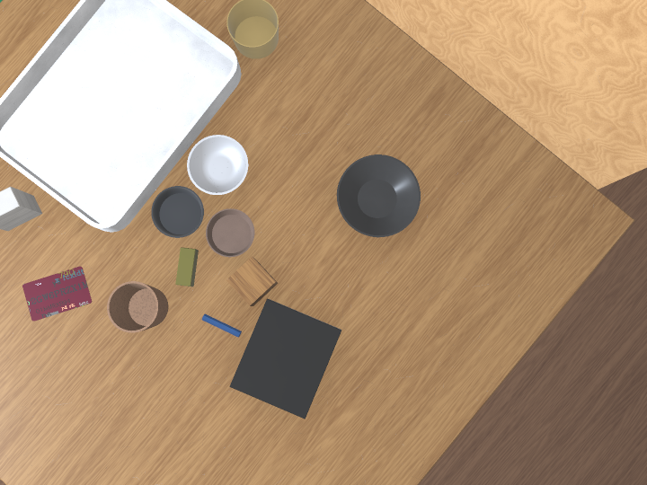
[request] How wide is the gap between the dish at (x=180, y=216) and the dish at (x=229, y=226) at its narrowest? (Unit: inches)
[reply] 0.3
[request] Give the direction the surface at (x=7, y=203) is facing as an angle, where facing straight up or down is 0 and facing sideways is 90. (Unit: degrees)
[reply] 0
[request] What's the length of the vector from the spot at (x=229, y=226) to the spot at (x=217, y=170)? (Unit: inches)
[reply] 3.2
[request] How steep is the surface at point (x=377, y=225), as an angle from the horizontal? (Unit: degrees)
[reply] 41
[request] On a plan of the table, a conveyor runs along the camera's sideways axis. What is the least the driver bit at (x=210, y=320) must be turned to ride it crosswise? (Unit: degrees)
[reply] 64
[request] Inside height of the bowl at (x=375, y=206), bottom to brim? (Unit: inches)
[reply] 1.0
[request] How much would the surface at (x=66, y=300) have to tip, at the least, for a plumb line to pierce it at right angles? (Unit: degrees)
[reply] 0
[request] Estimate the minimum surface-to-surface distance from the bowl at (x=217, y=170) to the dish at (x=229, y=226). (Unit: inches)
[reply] 0.8
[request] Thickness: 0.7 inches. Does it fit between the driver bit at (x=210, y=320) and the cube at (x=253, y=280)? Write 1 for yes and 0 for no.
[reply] 1
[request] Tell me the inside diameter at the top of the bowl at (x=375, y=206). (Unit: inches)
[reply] 4.3
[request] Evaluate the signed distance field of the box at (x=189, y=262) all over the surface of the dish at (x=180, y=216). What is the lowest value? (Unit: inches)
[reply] 0.5
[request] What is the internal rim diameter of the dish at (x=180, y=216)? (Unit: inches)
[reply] 2.7
